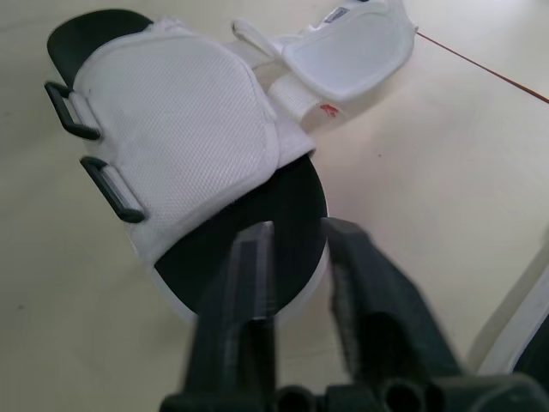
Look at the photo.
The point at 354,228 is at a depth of 8.9 centimetres.
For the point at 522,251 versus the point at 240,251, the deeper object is the point at 522,251.
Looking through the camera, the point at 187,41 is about 15.0 centimetres away.
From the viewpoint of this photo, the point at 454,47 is 25.6 centimetres away.
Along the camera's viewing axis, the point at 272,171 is 13.4 centimetres out.
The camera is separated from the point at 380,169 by 18.9 centimetres.
